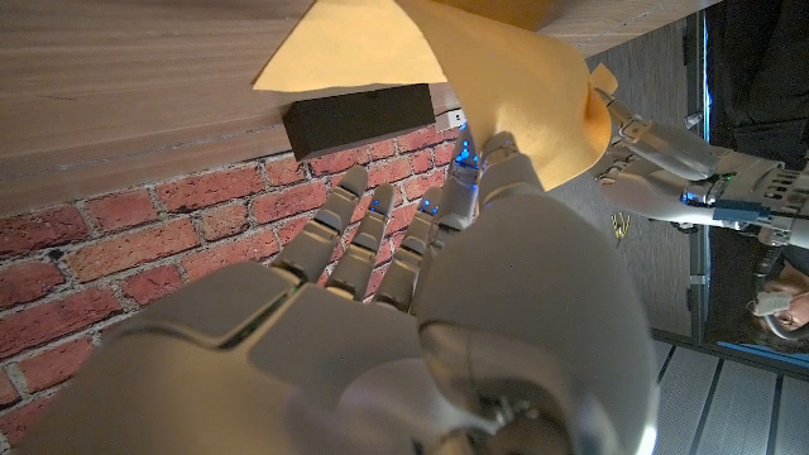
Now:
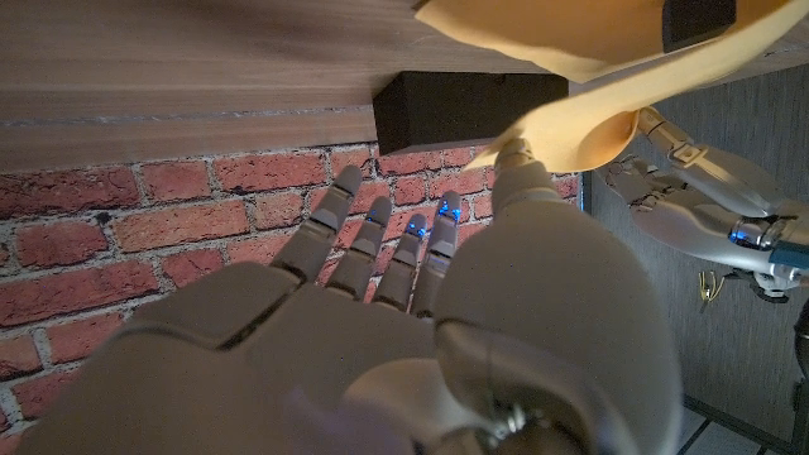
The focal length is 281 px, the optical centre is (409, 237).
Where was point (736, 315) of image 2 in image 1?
[641, 244]
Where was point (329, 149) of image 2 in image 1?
[263, 160]
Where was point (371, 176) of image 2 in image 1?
[306, 178]
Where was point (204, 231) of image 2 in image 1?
[157, 251]
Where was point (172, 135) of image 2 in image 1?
[118, 170]
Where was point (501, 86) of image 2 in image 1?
[374, 99]
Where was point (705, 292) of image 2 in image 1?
[618, 231]
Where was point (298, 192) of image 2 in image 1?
[241, 202]
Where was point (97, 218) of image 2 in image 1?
[50, 255]
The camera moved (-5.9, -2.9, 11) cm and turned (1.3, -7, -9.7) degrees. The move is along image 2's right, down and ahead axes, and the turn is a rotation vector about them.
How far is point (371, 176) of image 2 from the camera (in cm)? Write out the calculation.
In image 1: (306, 178)
Lens distortion: small
With the camera's turn undone = (306, 178) rotated by (-1.3, 7, 9.7) degrees = (354, 173)
Parallax in x = 354 - 371 = -17 px
Pixels from centre = 354 - 409 = -55 px
Depth = (focal length · move right - pixels from centre · move ahead) / parallax = (281 · (-5.9) - (-55) · 11) / (-17) = (-1657.9 - (-605)) / (-17) = -1052.9 / (-17) = 61.9 cm
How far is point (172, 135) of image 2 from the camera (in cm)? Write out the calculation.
In image 1: (118, 170)
Lens distortion: small, but non-square pixels can throw off triangulation
Estimated depth ≈ 31.6 cm
